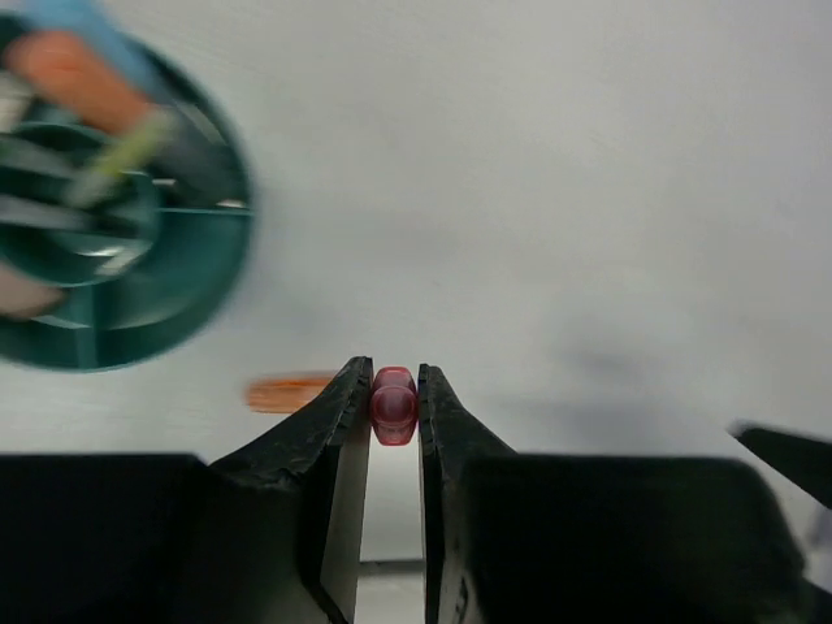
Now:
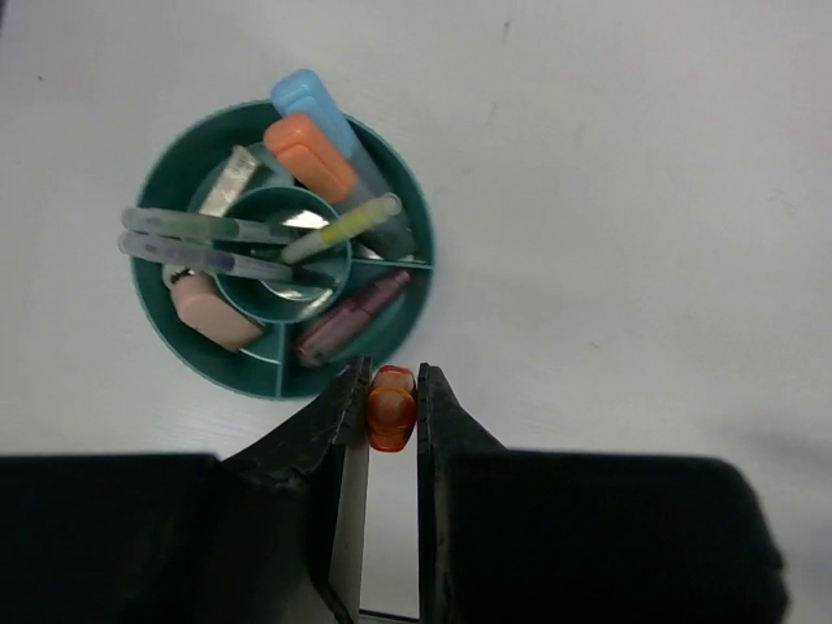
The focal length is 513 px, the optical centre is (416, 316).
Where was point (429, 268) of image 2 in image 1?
[252, 212]
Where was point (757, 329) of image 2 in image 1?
[577, 259]
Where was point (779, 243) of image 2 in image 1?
[593, 179]
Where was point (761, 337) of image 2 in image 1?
[580, 266]
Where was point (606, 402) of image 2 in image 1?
[449, 337]
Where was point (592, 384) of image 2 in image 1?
[434, 321]
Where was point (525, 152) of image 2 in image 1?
[354, 86]
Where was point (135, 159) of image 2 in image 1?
out of view
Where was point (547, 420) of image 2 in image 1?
[395, 359]
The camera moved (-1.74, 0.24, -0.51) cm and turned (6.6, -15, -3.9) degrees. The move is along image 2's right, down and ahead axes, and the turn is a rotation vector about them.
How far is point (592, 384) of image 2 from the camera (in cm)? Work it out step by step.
Match in image 1: (434, 321)
Lens distortion: small
Corrected for the turn = (434, 321) rotated by (-6.6, 15, 3.9) degrees = (571, 388)
Disparity in x = 571 - 592 = -21 px
Pixels from centre = 571 - 416 = 155 px
Depth = (focal length · move right - pixels from centre · move ahead) / disparity = (513 · (-1.74) - 155 · (-0.51)) / (-21) = (-892.62 - (-79.05)) / (-21) = -813.57 / (-21) = 38.7 cm
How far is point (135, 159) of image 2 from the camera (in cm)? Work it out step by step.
Match in image 1: out of view, so can't triangulate
Depth ≈ 32.4 cm
